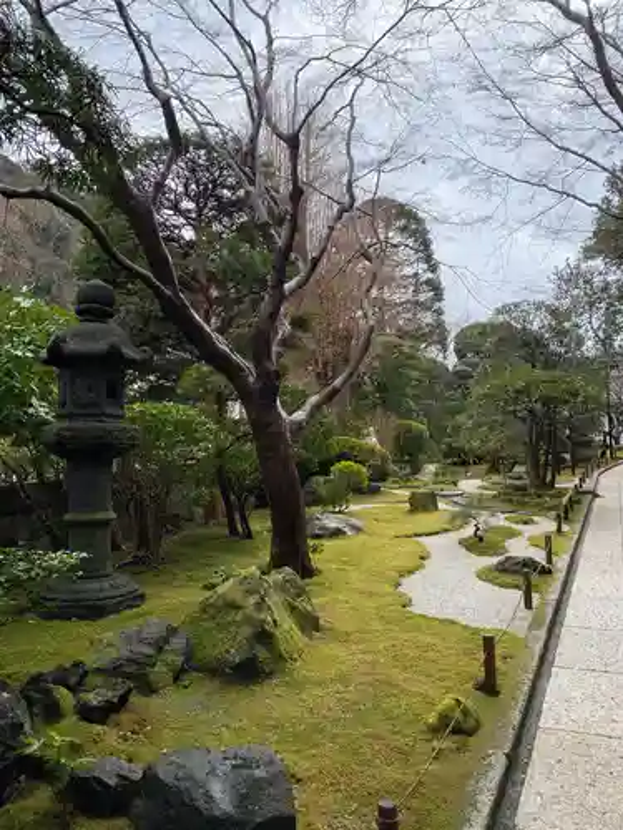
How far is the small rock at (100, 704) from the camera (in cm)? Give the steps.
Opposite edges: (75, 710), (133, 688)
Actual size ≈ 39.3 cm
Apparent size = √((133 − 75)² + (710 − 688)²) = 62 px
Focal length ≈ 660 px
Distance from the camera = focal length × actual size ÷ apparent size = 660 × 39.3 ÷ 62 = 418.4 cm
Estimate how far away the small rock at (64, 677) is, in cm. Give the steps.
Opposite edges: (44, 675), (88, 675)
Actual size ≈ 28.9 cm
Apparent size = 88 − 44 = 44 px
Distance from the camera = focal length × actual size ÷ apparent size = 660 × 28.9 ÷ 44 = 433.5 cm
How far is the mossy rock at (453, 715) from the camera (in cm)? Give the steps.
Opposite edges: (426, 723), (480, 723)
Actual size ≈ 34.1 cm
Apparent size = 480 − 426 = 54 px
Distance from the camera = focal length × actual size ÷ apparent size = 660 × 34.1 ÷ 54 = 416.8 cm
